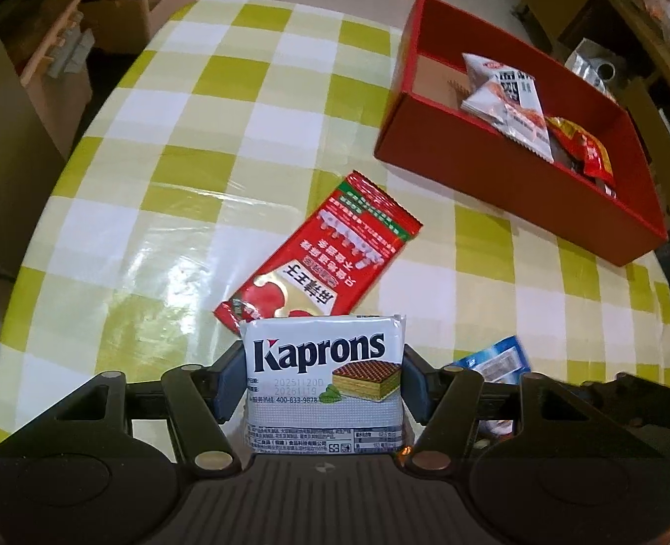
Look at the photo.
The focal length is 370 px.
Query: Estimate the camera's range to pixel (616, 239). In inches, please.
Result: 10.3 in
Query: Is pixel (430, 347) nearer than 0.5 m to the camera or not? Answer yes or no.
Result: yes
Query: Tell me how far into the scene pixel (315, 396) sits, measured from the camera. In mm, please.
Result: 134 mm
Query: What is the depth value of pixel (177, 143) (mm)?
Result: 237 mm
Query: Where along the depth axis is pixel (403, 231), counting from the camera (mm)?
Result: 242 mm
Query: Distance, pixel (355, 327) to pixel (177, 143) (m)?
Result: 0.194 m
